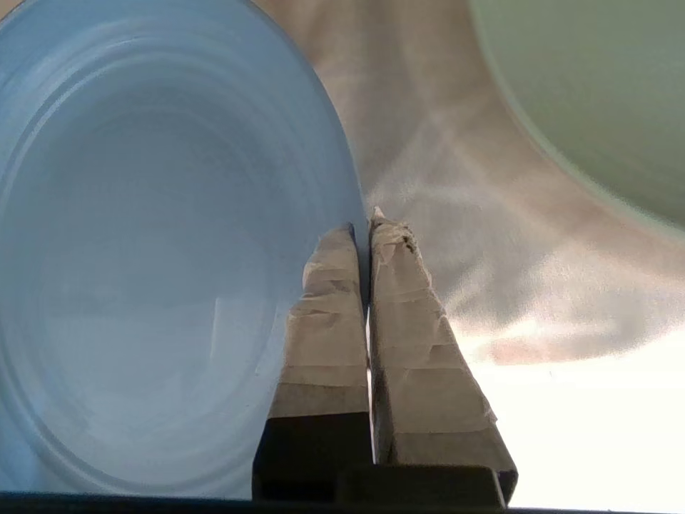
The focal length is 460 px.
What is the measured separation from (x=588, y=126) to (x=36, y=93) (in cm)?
20.4

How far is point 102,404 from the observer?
7.28 inches

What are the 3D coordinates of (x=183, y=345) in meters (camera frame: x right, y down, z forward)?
(-0.062, 0.034, 0.176)

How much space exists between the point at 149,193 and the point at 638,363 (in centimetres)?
19.5

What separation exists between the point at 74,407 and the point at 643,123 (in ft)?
0.772

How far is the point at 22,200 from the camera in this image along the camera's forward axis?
189mm

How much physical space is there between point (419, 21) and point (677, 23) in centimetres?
8.2

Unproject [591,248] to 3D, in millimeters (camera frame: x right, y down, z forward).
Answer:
(82, -3, 155)

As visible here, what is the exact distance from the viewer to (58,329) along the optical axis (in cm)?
18.9

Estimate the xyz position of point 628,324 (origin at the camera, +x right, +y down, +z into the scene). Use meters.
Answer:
(0.098, 0.023, 0.159)

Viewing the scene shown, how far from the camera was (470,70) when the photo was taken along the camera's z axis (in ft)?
0.540

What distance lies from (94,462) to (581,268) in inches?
7.81

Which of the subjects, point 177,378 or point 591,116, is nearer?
point 591,116

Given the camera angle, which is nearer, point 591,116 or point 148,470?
point 591,116

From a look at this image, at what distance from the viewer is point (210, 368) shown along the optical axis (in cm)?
17.3

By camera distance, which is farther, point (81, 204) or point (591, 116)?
point (81, 204)

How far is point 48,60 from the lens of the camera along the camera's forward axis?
0.564 feet

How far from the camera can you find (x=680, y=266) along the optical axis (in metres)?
0.145

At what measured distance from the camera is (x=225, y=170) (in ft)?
0.544

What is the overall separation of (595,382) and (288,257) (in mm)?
136

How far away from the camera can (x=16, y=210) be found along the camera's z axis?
19.0cm
